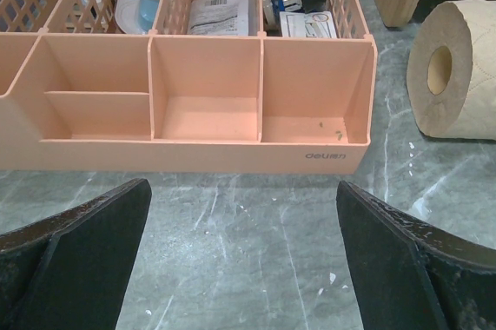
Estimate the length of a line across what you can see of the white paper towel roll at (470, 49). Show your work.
Real size ≈ 10.7 cm
Edges: (470, 0), (470, 138)
Size in the image = 138 - 0 = 138 px
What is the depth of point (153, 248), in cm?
24.3
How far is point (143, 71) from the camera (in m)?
0.27
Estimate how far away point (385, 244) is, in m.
0.11
